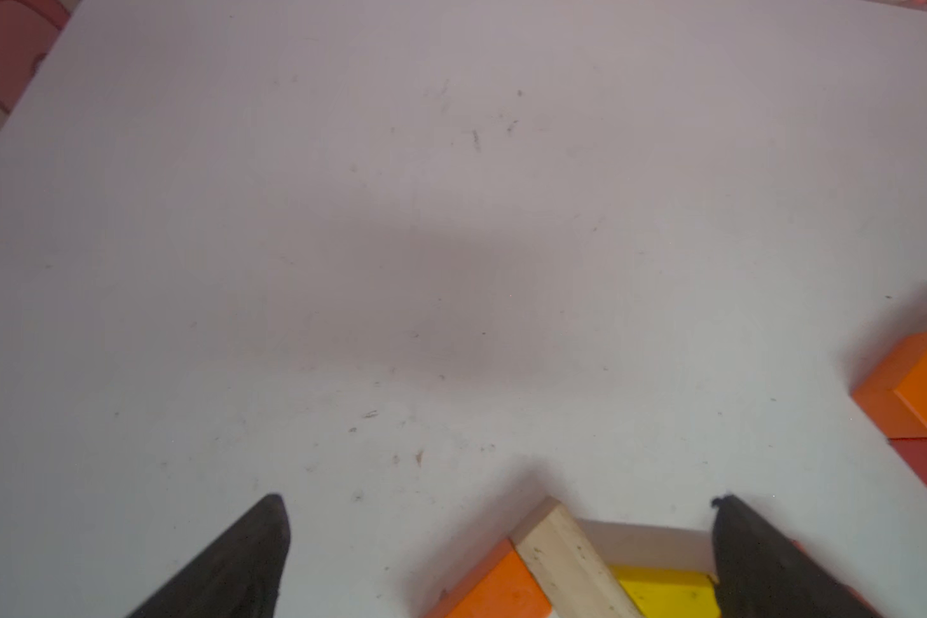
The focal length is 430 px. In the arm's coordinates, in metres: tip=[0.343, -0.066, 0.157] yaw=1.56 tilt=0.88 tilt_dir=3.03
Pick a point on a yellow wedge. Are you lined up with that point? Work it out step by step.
Yellow wedge: pixel (669, 611)
Spot straight below the gripper: (462, 494)
Offset right in the picture ≈ 0.091 m
Offset up in the picture ≈ -0.045 m
Picture right, in the arm's axes = (cos(yaw), sin(yaw)) = (cos(1.56), sin(1.56)) = (0.011, 1.000)
Picture up, in the arm's axes = (-sin(yaw), cos(yaw)) = (-1.000, 0.011)
Move = offset right × picture right + offset up × picture up = 0.091 × (0.011, 1.000) + (-0.045) × (-1.000, 0.011) = (0.046, 0.091) m
Goal = tip + move = (0.343, -0.066) + (0.046, 0.091) = (0.389, 0.025) m
Distance to move = √(0.046² + 0.091²) = 0.102 m
Lined up (within 0.02 m)? 0.102 ≥ 0.02, so no
